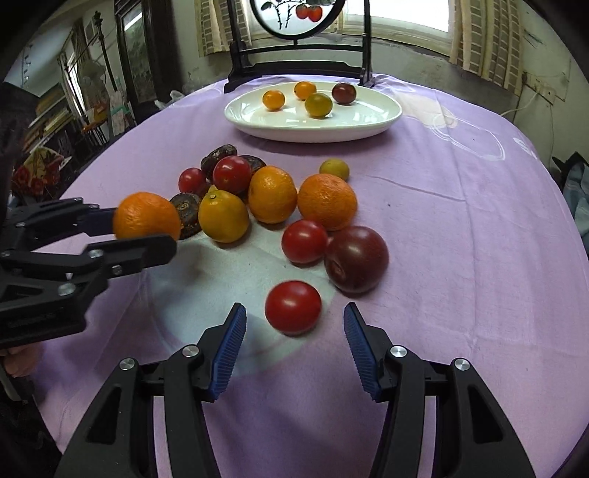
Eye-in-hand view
(1) Check whether the width of the red tomato at (x=293, y=304) is under 0.6 inches.
Solution: No
(2) If you measured from the camera, would the fruit at (x=328, y=201) or the white plate at (x=373, y=111) be closer?
Solution: The fruit
(3) What distance is the red tomato at (x=293, y=304) from the camera at (inches)?
Solution: 4.4 inches
